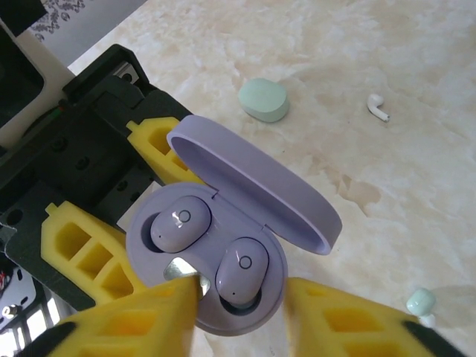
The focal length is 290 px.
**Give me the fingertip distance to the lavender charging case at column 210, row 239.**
Approximately 1.9 centimeters.

